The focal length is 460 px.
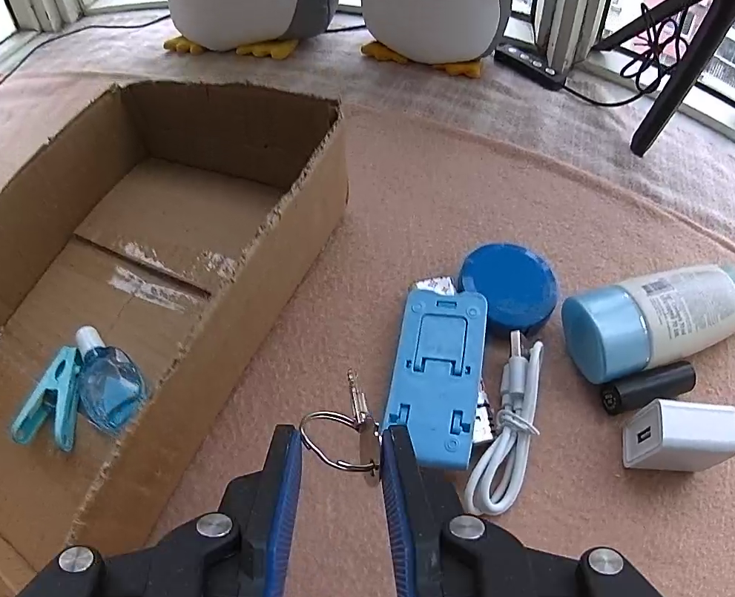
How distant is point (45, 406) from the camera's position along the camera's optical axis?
6.70 inches

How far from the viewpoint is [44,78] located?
1.316ft

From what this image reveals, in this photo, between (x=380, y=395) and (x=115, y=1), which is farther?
(x=115, y=1)

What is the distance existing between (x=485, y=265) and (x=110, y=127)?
23.9cm

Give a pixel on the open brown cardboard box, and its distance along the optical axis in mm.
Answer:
[158, 280], 223 mm

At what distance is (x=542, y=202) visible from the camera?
10.26 inches

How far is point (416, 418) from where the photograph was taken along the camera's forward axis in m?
0.177

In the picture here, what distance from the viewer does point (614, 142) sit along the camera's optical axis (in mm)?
304

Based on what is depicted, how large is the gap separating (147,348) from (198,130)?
5.28 inches

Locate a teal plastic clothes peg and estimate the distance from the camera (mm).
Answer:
[48, 399], 171 mm

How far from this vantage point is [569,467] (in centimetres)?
17.4

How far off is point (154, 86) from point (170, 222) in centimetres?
8.6

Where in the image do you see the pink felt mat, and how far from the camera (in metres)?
[670,547], 0.150 metres

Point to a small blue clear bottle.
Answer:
[111,385]

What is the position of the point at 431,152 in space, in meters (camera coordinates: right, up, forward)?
(0.042, 0.094, 0.285)

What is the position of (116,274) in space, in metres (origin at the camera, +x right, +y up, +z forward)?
(-0.138, 0.014, 0.226)

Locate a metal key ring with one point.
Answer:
(337,440)

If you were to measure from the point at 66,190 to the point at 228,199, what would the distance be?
0.345 ft

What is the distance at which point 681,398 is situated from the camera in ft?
0.622

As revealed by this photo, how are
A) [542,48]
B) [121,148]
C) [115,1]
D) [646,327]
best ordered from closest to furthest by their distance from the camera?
[646,327]
[121,148]
[542,48]
[115,1]

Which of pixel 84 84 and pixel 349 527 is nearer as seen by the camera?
pixel 349 527

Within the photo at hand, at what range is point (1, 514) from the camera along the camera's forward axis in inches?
5.82
